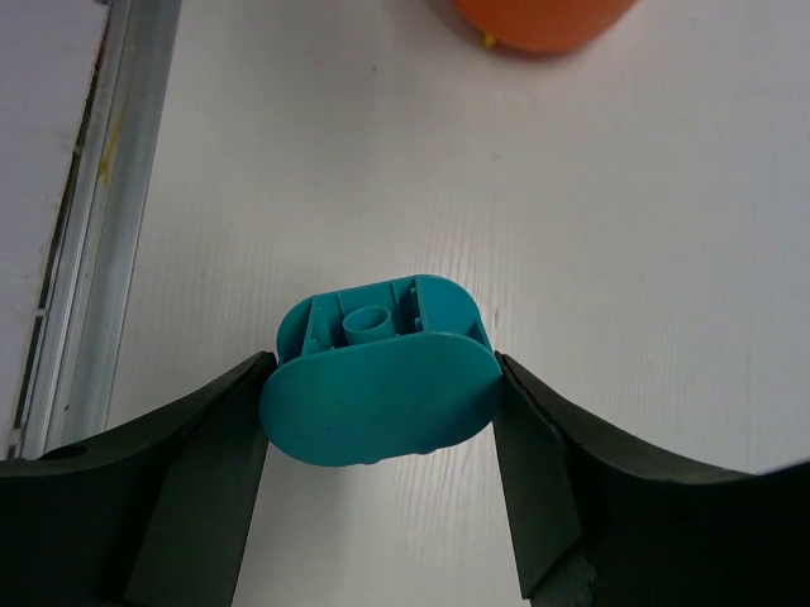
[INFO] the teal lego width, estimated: 0.06 meters
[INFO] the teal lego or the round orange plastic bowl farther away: the round orange plastic bowl
